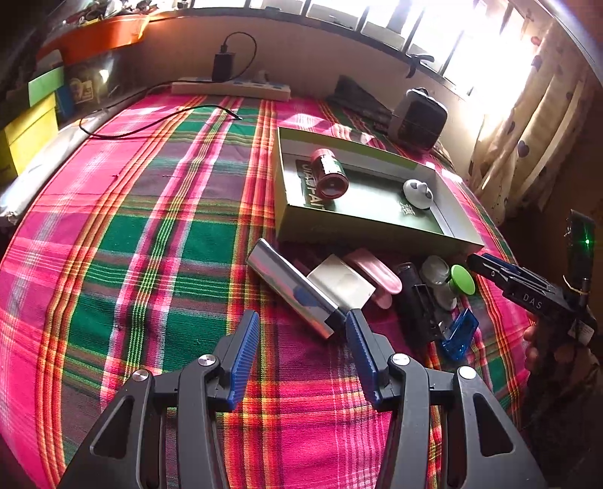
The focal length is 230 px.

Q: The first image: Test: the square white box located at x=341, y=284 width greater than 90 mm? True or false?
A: false
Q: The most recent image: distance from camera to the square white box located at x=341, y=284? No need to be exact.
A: 147 mm
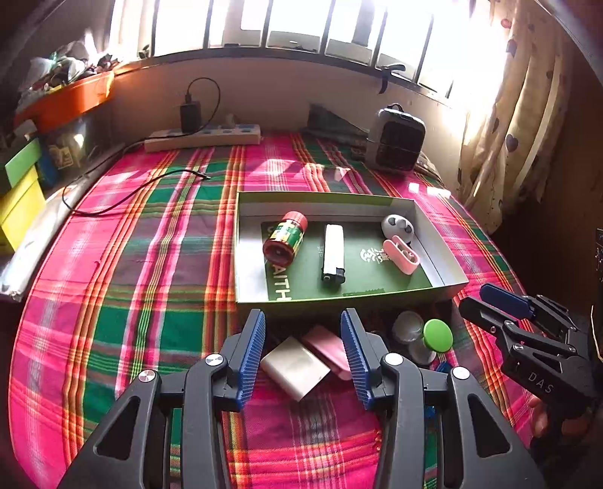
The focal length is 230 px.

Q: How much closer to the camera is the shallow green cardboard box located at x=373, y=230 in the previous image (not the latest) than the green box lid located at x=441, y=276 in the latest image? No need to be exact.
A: 80 mm
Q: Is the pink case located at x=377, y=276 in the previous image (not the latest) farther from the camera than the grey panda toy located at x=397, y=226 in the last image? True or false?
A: false
